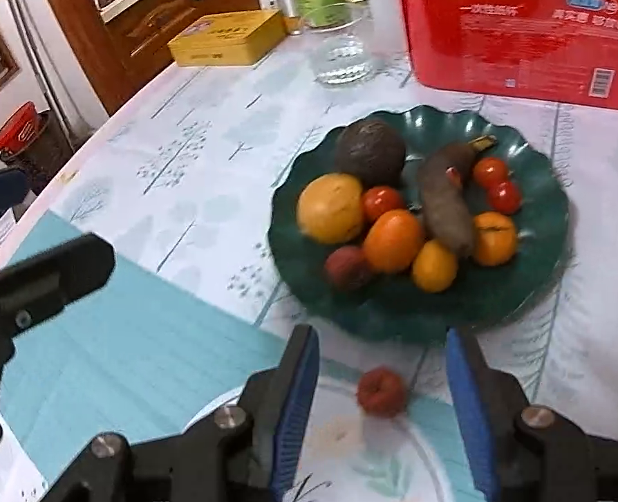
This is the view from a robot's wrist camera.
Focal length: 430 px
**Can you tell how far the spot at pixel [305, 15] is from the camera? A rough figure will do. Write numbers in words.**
Fifty-five centimetres.

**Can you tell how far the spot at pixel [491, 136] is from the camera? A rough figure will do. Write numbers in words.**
Thirty-five centimetres.

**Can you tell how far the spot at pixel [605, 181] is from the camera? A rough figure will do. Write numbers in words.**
Thirty-one centimetres.

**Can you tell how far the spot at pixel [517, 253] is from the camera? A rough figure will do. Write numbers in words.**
Twenty-nine centimetres.

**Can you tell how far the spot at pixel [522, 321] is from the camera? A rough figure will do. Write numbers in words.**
Twenty-six centimetres.

